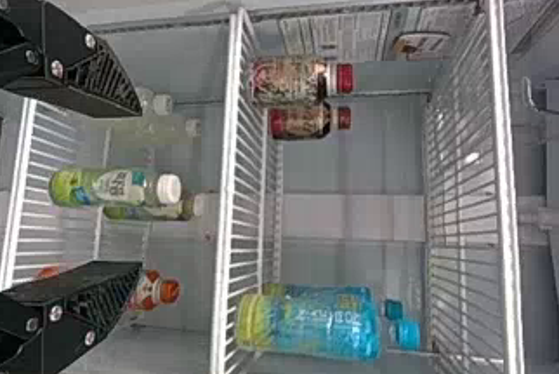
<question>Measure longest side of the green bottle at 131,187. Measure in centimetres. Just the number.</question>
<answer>18.4</answer>
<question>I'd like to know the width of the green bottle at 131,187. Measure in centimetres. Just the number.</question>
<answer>4.7</answer>
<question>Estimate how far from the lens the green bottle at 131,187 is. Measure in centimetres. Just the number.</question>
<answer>50.2</answer>
